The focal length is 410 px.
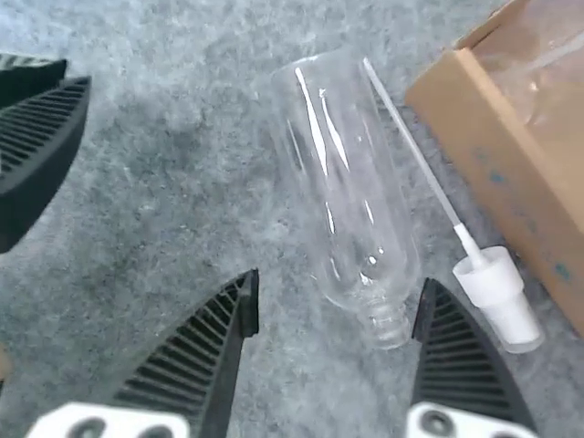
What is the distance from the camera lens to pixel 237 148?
175 mm

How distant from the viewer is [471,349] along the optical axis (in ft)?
0.322

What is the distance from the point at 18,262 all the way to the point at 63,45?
93 mm

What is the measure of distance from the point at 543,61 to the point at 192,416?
0.632 ft

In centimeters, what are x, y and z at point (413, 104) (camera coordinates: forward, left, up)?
(17.4, -4.8, 4.9)

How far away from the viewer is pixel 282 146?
0.176 m

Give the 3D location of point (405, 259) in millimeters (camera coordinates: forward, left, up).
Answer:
(179, -46, -17)

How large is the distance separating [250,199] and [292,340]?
0.064m

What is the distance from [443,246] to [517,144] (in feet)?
0.200

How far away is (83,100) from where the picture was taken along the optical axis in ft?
0.465

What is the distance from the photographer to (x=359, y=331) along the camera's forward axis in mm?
181

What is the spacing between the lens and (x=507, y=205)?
161mm

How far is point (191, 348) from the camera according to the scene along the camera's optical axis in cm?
9.9

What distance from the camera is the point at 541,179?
13.3 cm

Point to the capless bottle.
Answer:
[350, 182]
